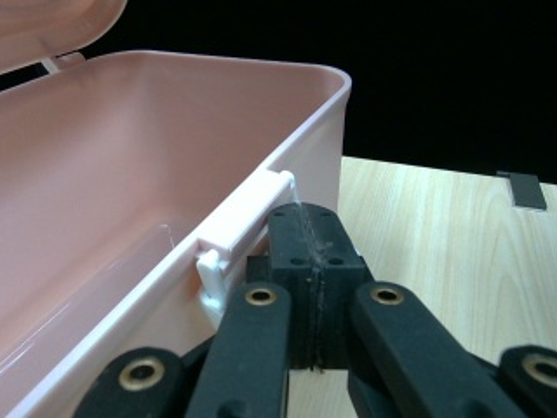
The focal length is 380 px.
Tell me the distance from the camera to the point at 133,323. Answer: About 0.069 m from the camera.
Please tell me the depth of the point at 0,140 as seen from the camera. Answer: Around 0.182 m.
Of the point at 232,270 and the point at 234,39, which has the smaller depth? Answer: I'd say the point at 232,270.
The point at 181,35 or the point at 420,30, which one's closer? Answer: Closer: the point at 420,30
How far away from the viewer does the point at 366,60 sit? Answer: That's 0.769 m.
